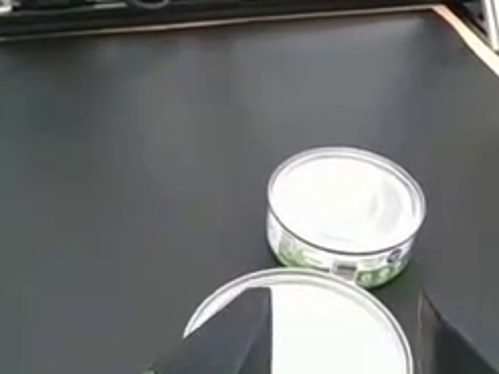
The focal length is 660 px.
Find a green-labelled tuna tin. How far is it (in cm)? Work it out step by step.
Location: (346, 197)
Edges: (269, 192), (415, 233)
Size in pixels = sqrt((415 - 269)**2 + (233 - 192)**2) = 152 px
True size ~ 8.0 cm
Depth = focal length * true size / size in pixels = 660 * 8.0 / 152 = 34.7 cm
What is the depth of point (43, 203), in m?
0.384
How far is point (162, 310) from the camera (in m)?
0.334
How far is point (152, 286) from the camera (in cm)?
34.5
